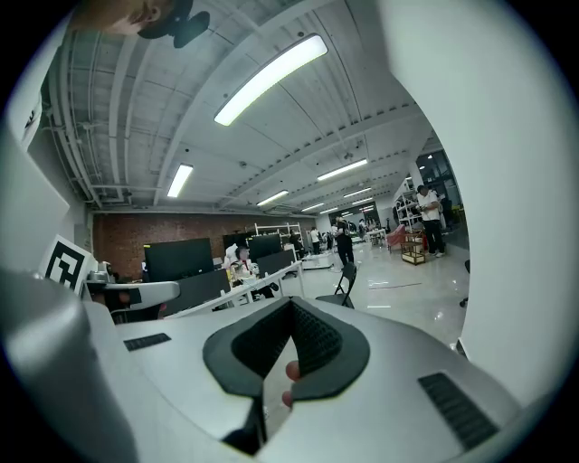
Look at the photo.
> Would you say pixel [403, 259] or pixel [285, 104] is farther from the camera? Answer in a sentence.
Pixel [403, 259] is further.
> camera to pixel [317, 292] distance pls
Tell me briefly.
Roughly 263 centimeters.
> Camera distance of pixel [370, 161]? Tell me briefly.
345 centimeters or so.
